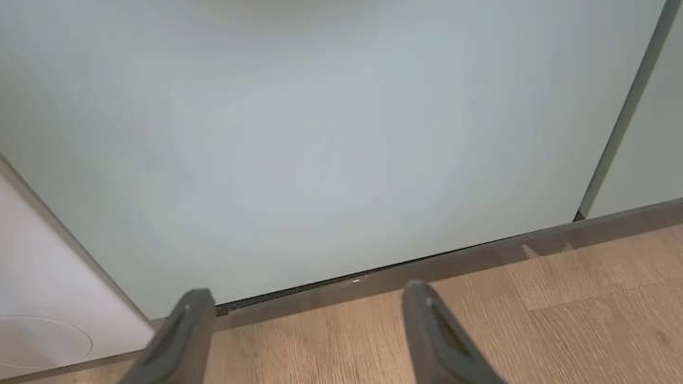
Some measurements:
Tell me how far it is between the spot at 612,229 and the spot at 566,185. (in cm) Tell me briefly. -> The distance of the spot at 612,229 from the spot at 566,185 is about 18.5 centimetres.
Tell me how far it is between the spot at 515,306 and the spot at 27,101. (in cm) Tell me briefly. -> The distance of the spot at 515,306 from the spot at 27,101 is about 46.4 centimetres.
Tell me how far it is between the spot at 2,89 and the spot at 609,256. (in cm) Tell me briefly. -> The distance of the spot at 2,89 from the spot at 609,256 is about 56.6 centimetres.
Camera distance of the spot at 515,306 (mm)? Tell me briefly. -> The spot at 515,306 lies at roughly 490 millimetres from the camera.
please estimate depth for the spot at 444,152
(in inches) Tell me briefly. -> Along the camera's viewing axis, the spot at 444,152 is 13.7 inches out.
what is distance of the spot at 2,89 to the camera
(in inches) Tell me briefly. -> The camera is separated from the spot at 2,89 by 9.4 inches.
